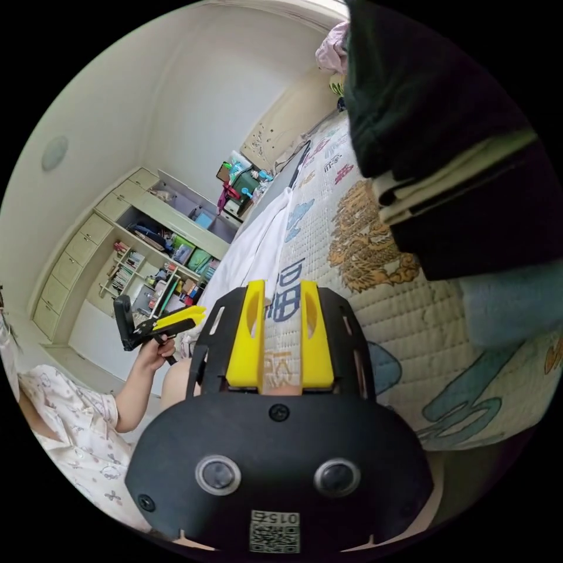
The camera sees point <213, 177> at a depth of 5.079 m.
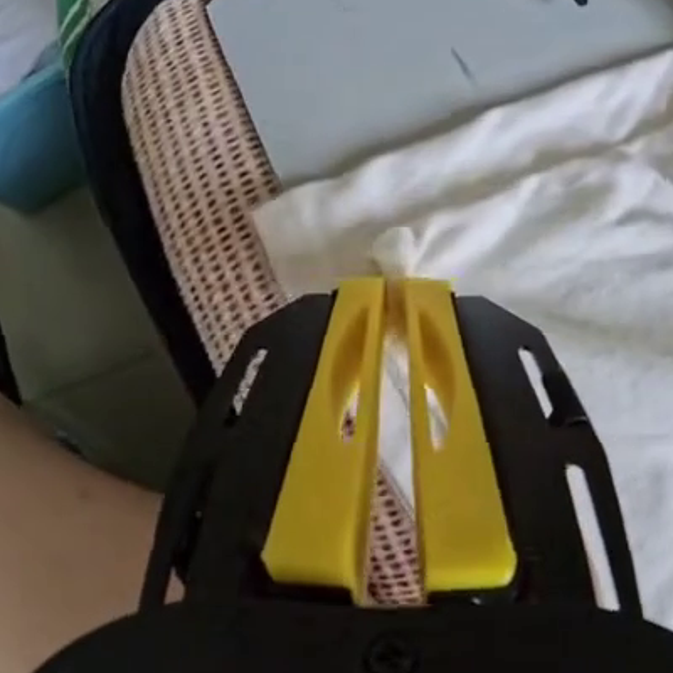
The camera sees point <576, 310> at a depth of 0.407 m.
